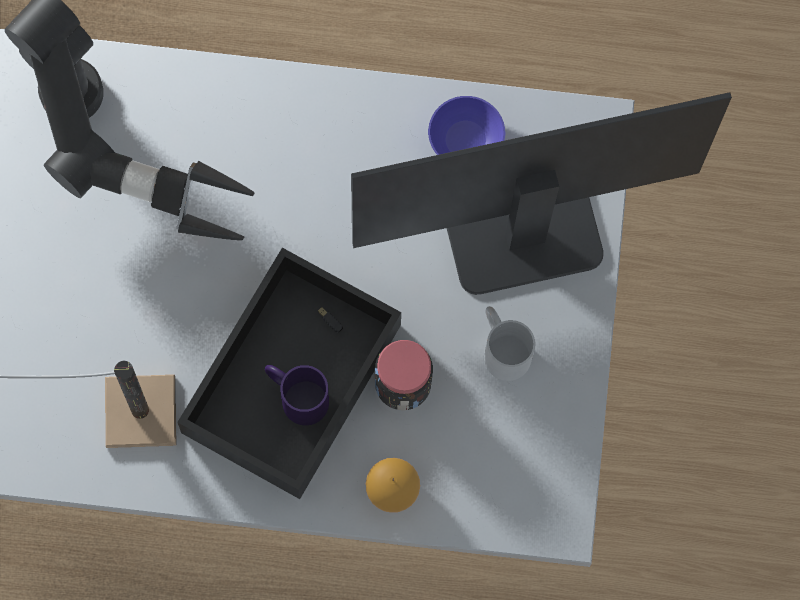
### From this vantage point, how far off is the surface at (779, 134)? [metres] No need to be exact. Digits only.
4.6

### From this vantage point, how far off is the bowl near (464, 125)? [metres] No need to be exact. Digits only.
3.6

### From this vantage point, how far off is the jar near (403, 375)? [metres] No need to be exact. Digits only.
3.4

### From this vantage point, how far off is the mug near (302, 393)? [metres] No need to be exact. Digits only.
3.5

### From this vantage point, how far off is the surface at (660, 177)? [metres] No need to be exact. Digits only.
3.5

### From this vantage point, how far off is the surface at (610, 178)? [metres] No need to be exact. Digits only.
3.4

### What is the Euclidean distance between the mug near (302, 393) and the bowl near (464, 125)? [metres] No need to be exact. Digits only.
0.5

